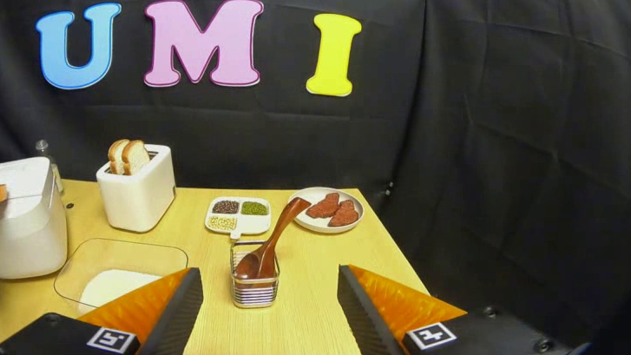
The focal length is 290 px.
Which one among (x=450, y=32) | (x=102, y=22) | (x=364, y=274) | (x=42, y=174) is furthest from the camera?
(x=450, y=32)

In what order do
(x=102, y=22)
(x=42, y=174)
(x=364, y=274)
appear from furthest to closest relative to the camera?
(x=102, y=22) → (x=42, y=174) → (x=364, y=274)

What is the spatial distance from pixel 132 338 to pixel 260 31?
86.9cm

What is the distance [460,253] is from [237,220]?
753mm

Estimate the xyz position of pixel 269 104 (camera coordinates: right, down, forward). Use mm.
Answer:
(-141, -258, 833)

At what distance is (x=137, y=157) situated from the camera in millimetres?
538

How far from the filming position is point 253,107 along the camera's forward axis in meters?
0.822

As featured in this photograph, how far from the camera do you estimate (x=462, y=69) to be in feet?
2.586

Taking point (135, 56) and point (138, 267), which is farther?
point (135, 56)

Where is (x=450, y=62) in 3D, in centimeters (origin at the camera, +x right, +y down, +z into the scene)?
(50.1, -43.1, 82.0)

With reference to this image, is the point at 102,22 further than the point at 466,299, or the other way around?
the point at 466,299

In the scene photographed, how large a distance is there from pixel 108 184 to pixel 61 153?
0.479 metres

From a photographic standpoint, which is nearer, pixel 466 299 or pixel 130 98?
pixel 130 98

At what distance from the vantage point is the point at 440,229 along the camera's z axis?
3.038ft

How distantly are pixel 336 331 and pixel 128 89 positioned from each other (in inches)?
35.58

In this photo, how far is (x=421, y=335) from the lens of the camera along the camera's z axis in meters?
0.074

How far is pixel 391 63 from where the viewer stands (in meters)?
0.886

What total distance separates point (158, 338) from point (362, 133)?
3.152 ft

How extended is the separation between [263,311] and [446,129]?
835 millimetres

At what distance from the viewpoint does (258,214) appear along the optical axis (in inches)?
27.03

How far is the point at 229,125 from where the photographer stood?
827mm

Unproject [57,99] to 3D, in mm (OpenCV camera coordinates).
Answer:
(-829, -266, 572)

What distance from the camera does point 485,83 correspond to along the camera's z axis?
28.45 inches
